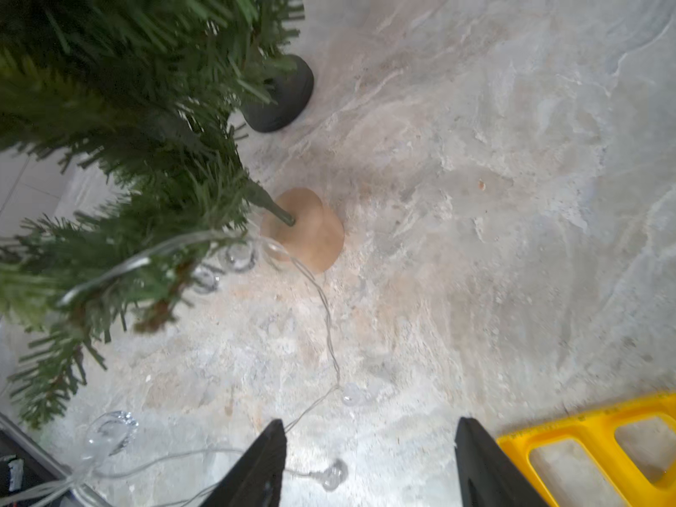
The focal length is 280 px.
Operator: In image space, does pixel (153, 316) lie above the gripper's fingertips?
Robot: Yes.
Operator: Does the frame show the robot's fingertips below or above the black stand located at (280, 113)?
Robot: In the frame, the robot's fingertips are below the black stand located at (280, 113).
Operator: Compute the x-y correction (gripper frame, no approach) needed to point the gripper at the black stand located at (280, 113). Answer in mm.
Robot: To center the black stand located at (280, 113) on the tool axis, the gripper moves 132 mm to the left and 92 mm up.
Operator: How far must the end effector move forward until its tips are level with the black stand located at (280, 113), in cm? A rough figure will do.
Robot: The forward offset of the black stand located at (280, 113) from the gripper's fingertips along the tool axis is 39 cm.
